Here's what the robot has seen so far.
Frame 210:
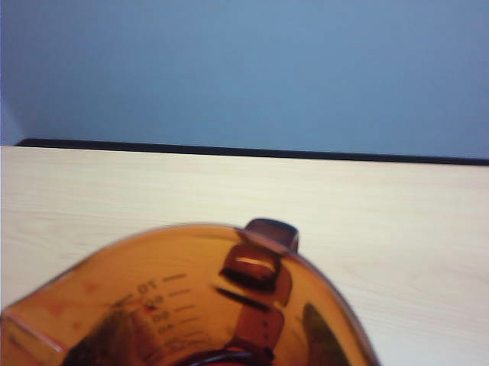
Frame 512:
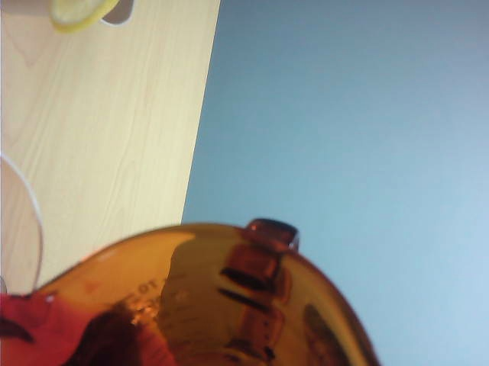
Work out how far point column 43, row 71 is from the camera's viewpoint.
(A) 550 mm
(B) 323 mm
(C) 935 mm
B
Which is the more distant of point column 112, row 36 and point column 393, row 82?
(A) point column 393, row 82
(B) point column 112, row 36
A
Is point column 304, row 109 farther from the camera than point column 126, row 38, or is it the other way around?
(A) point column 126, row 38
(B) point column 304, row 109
B
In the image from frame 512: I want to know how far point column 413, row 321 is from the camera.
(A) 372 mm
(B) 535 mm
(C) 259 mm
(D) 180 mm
B
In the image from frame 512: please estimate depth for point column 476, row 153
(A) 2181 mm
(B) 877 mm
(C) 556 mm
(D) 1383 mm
C
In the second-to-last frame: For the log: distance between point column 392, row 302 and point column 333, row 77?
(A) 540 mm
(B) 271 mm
B
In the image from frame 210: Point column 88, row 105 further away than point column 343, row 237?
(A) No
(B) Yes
B
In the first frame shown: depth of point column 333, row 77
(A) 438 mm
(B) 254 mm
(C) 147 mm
A
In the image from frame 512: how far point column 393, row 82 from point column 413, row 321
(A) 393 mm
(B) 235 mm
A
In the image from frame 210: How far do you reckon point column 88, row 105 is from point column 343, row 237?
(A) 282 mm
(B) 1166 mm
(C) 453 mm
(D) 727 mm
C
